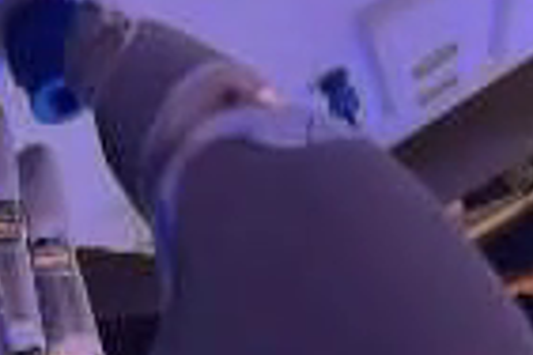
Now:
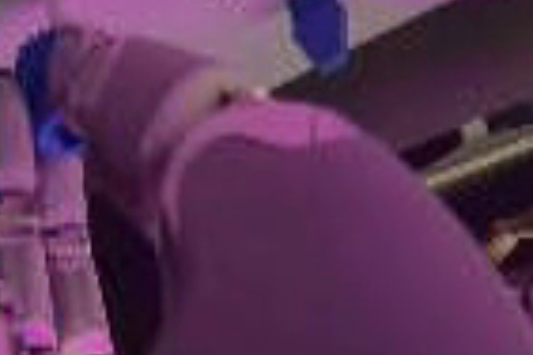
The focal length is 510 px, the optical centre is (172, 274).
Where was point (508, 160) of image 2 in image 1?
[492, 229]
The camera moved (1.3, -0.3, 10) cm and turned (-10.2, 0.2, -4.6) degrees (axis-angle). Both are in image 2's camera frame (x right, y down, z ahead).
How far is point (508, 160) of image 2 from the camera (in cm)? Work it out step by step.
In image 1: (492, 229)
Lens distortion: too large to triangulate
Depth ≈ 128.3 cm
